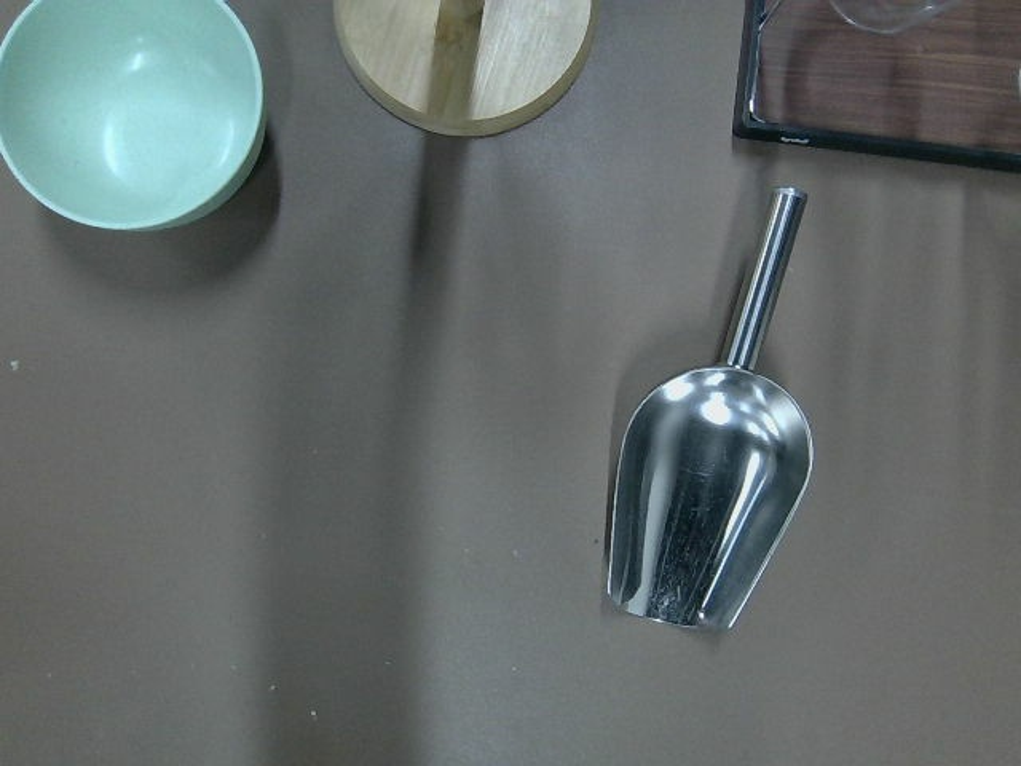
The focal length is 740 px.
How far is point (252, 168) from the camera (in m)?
0.42
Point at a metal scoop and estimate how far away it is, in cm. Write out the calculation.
Position in the image: (713, 466)
Opposite edges: (672, 380), (810, 449)
Apparent size = √((810 - 672)² + (449 - 380)²) = 154 px
True size ≈ 7.9 cm
Distance = focal length · true size / apparent size = 740 · 7.9 / 154 = 38.0 cm
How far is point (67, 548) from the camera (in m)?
0.41
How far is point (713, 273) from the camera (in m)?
0.42
